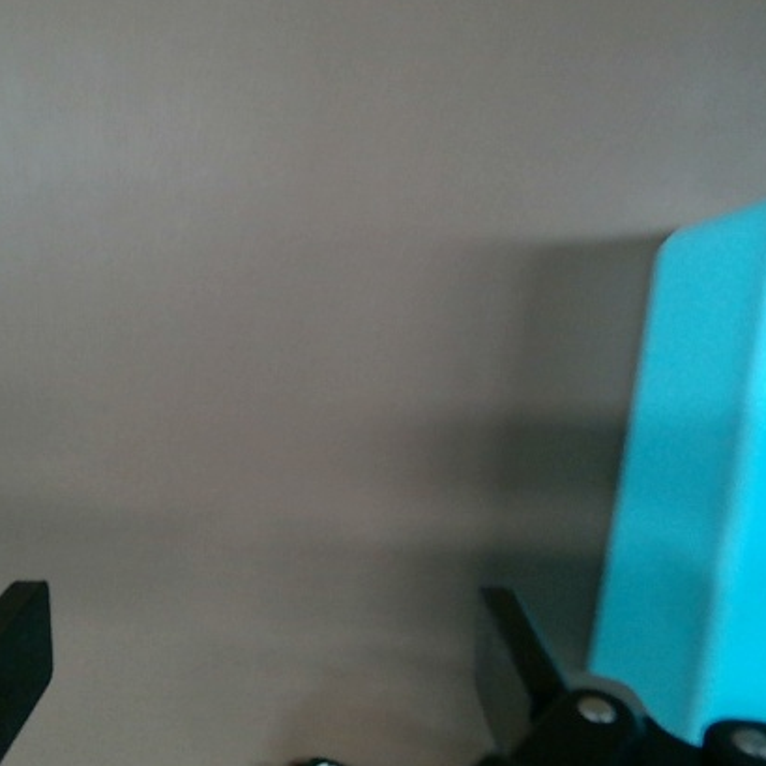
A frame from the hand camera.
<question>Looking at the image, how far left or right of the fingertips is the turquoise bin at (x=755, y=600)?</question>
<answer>20.1 cm right</answer>
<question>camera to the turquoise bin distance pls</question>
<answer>approx. 31.0 cm</answer>
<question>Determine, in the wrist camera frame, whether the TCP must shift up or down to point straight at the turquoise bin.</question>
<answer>down</answer>
